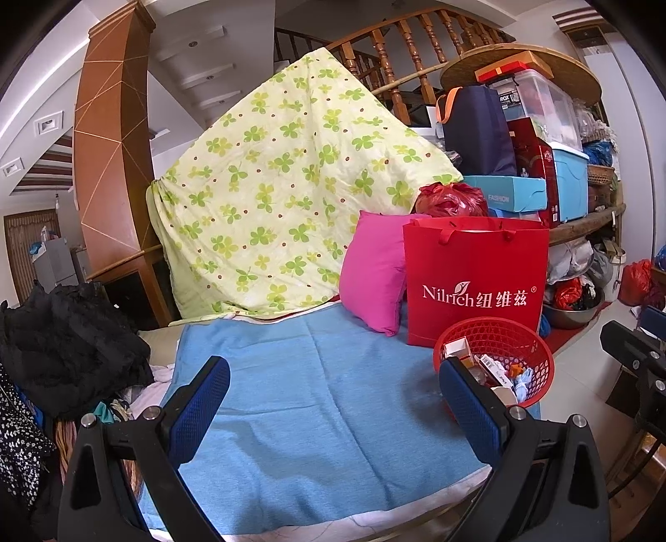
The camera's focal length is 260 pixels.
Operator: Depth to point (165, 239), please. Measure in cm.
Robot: Point (165, 239) sits about 112.6 centimetres away.
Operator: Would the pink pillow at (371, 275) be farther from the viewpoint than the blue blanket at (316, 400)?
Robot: yep
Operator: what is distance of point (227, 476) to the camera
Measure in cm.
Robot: I'd say 37.0 centimetres.
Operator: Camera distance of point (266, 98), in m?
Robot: The camera is 1.099 metres from point (266, 98).
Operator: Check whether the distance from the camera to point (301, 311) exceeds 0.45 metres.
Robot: yep
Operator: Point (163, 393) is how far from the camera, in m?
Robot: 0.667 metres.
